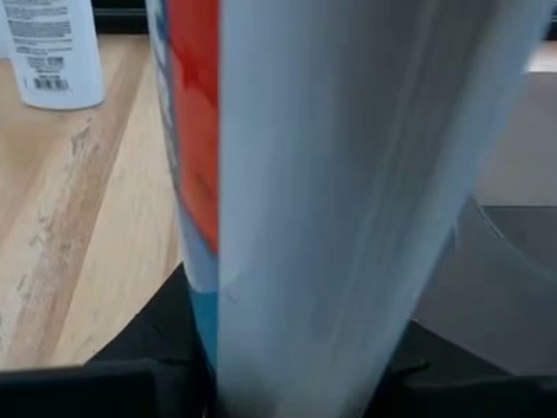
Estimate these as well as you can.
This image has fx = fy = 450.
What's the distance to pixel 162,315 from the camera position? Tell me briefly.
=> The camera is separated from pixel 162,315 by 74mm.
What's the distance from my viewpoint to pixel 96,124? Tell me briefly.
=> The depth of pixel 96,124 is 319mm.
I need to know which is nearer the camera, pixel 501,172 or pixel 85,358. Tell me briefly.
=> Of pixel 501,172 and pixel 85,358, the shallower in depth is pixel 85,358.
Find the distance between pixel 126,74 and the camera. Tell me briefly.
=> The distance from the camera to pixel 126,74 is 386mm.
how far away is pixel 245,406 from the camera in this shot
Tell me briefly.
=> Looking through the camera, pixel 245,406 is about 64mm away.
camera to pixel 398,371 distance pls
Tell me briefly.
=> Seen from the camera, pixel 398,371 lies at a depth of 63mm.
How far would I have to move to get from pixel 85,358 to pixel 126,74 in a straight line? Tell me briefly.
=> The vector from pixel 85,358 to pixel 126,74 has a length of 280mm.
